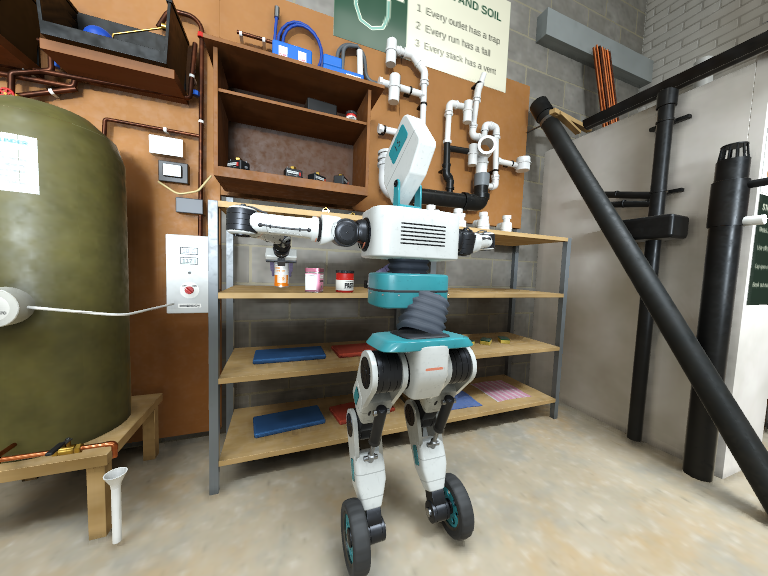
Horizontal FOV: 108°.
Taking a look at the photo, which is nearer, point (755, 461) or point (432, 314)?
point (432, 314)

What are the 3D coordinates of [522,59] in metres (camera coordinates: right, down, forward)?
(1.116, -1.841, 2.250)

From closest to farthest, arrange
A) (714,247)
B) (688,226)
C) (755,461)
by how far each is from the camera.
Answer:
1. (755,461)
2. (714,247)
3. (688,226)

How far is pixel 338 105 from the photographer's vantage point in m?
1.64

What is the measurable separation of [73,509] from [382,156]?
2190mm

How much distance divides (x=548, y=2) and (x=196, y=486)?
4.06 metres

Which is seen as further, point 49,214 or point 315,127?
point 315,127

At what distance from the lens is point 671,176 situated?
1.63 meters

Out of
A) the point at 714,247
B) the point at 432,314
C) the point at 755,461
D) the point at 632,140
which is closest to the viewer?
the point at 432,314

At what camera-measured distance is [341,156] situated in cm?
174.4

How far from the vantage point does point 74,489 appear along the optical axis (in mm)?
1226

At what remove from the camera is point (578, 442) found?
1.71 m

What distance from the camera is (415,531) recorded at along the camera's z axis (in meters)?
1.09

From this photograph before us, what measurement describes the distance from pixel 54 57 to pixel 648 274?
9.694 ft

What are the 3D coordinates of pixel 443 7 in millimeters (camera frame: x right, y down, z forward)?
(409, -1927, 1919)

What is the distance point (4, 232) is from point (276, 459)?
1379mm

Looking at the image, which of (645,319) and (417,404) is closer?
(417,404)

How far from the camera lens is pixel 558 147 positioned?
77.32 inches

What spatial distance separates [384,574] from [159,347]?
1469 millimetres

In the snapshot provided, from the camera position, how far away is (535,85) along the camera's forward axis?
231.5 centimetres

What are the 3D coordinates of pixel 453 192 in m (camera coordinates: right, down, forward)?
(0.483, -0.663, 1.940)

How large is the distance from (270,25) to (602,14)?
296.5 cm

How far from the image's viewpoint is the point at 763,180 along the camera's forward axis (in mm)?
1260
